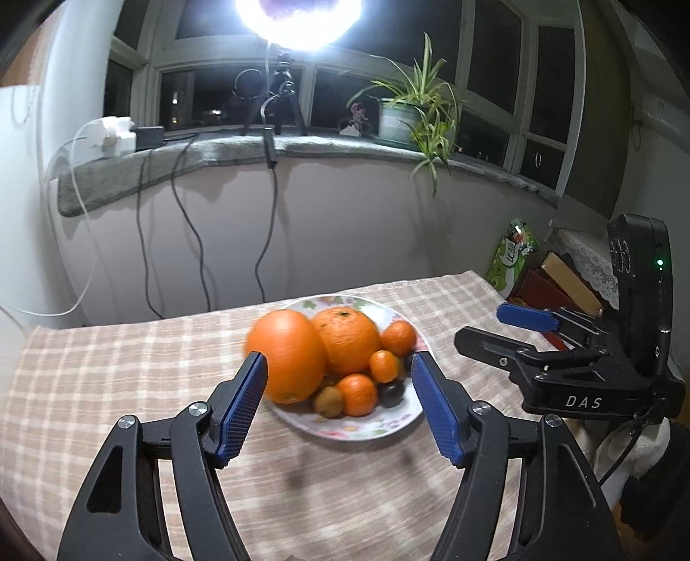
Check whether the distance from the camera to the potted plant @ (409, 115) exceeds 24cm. Yep.
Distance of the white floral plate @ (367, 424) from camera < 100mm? Nope.
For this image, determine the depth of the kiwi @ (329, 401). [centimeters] 19.5cm.
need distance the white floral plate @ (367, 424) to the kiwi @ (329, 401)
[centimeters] 3.9cm.
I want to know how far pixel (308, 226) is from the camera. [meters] 0.501m.
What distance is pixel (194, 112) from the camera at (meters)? 0.840m.
